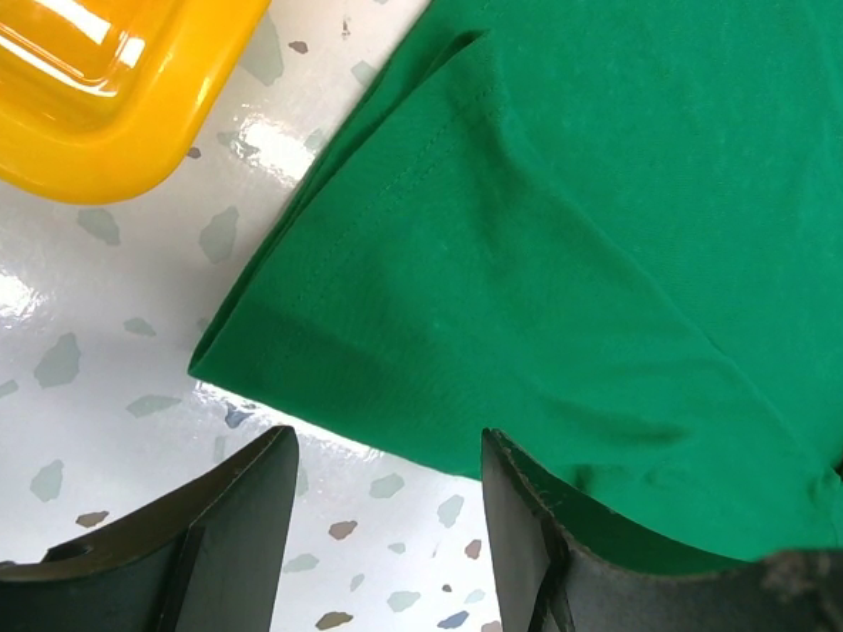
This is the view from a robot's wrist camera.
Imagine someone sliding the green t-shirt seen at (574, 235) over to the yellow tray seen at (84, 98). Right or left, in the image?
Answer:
Left.
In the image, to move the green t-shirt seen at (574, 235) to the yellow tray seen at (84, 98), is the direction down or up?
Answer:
Up.
